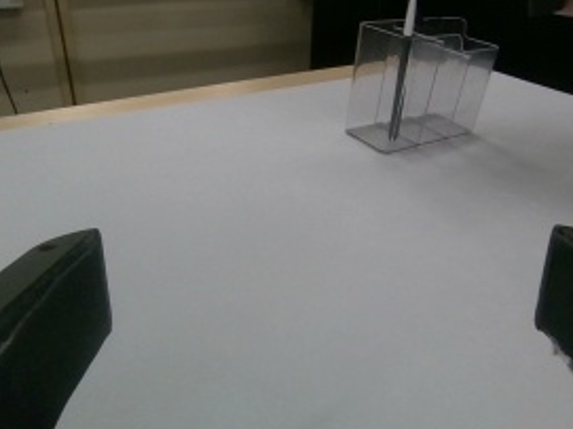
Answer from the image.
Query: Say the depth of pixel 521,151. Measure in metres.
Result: 0.437 meters
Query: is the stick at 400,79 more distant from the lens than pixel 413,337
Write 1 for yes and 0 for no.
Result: 1
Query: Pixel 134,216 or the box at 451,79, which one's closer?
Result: pixel 134,216
